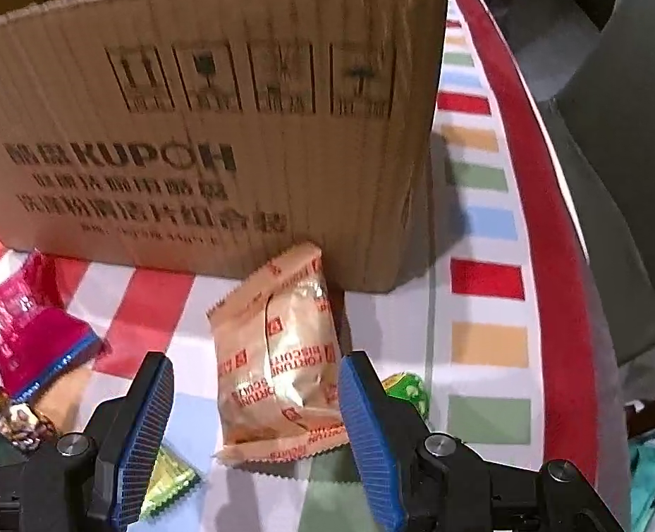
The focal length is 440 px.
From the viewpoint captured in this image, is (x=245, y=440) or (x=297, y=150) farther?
(x=245, y=440)

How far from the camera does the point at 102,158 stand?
0.14 m

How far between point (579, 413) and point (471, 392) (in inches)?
2.35

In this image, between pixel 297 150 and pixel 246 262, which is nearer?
pixel 297 150

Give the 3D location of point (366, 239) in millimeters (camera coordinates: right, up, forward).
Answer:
(15, 10, 170)

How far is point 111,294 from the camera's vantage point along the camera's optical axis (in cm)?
20.8

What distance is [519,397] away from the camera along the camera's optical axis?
182 mm

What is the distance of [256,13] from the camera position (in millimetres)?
92

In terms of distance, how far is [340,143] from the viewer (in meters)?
0.13

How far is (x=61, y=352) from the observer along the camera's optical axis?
17.6 centimetres

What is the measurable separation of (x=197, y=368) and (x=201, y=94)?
12.5cm

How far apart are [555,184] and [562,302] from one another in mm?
87

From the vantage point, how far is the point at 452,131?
10.95 inches

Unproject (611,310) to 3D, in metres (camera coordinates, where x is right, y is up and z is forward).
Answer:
(0.382, -0.062, 0.488)

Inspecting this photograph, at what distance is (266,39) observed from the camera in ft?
0.33

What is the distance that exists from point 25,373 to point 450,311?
0.21 m

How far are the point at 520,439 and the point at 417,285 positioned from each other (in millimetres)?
92

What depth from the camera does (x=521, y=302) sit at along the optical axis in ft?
0.68

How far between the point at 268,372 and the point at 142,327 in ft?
0.28

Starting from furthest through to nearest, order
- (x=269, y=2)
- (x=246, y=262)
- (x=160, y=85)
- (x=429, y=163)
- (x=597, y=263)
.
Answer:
(x=597, y=263) → (x=429, y=163) → (x=246, y=262) → (x=160, y=85) → (x=269, y=2)

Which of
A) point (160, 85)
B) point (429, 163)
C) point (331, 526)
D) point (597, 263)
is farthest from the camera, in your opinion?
point (597, 263)

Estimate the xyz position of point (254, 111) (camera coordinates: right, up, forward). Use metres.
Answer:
(-0.020, 0.045, 0.120)
